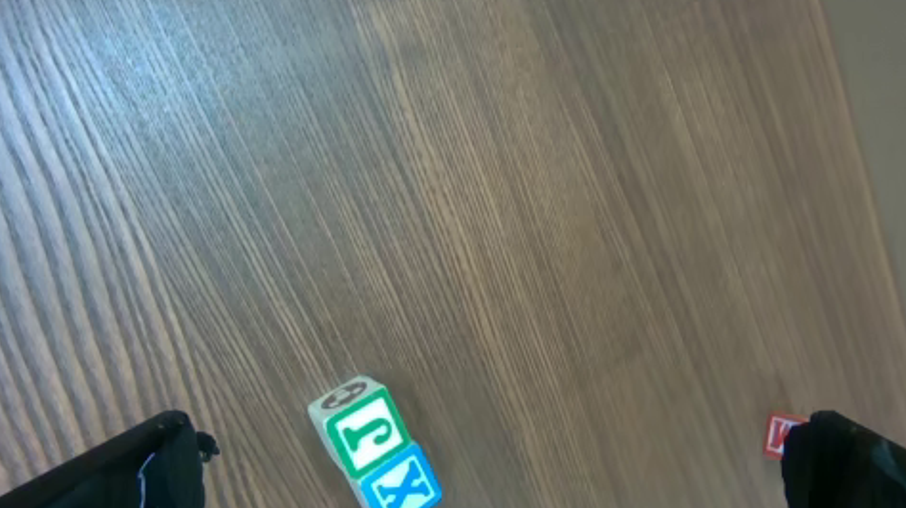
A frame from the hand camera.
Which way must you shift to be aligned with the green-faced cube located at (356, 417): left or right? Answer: left
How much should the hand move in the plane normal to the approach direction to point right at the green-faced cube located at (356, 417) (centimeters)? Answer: left by 6 centimeters; down by 11 centimeters
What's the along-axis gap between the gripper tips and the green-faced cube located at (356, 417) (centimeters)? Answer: 13 centimeters
